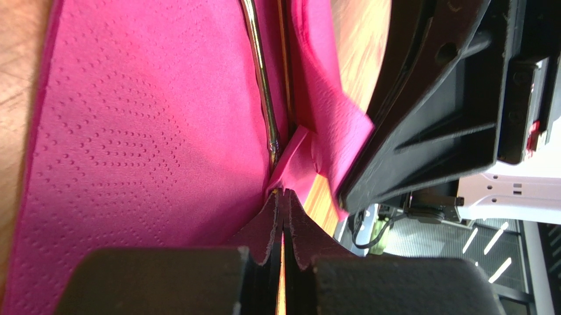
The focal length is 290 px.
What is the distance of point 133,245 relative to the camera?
0.071 metres

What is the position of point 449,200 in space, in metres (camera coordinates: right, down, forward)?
(0.241, 0.059, 0.412)

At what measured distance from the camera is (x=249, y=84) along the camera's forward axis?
0.104m

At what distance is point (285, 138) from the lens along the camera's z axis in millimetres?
143

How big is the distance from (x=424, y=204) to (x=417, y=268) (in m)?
0.453

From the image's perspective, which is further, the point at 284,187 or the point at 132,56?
the point at 284,187

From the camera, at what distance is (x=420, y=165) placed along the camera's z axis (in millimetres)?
142

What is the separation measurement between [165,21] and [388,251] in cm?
466.5

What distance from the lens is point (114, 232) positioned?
0.066 m

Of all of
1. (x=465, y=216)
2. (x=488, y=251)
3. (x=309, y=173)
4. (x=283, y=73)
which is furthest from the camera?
(x=488, y=251)

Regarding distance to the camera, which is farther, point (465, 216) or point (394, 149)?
point (465, 216)

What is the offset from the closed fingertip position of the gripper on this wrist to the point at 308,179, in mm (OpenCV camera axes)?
(15, -7, 25)

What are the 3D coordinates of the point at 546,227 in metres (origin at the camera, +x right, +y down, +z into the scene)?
(3.697, 0.953, 3.977)

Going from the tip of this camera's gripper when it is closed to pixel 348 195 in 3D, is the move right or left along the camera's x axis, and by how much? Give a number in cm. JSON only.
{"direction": "right", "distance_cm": 3.0}

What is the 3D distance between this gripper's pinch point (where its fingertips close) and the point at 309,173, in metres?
0.029

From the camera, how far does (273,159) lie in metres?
0.134

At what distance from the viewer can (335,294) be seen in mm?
30

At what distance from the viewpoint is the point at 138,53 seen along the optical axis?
62 millimetres

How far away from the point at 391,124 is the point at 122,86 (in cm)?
10.6

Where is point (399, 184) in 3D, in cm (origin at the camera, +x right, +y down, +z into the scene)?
(5.7, 1.2, 14.2)

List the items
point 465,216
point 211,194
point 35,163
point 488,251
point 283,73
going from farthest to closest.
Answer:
point 488,251, point 465,216, point 283,73, point 211,194, point 35,163

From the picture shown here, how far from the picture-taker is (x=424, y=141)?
5.20 inches

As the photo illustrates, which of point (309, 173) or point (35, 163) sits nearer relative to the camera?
point (35, 163)

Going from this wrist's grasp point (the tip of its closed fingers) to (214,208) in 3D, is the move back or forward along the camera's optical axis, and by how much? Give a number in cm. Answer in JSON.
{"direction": "back", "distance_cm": 5.0}

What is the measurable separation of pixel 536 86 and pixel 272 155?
11.7 centimetres

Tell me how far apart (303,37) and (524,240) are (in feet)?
17.537
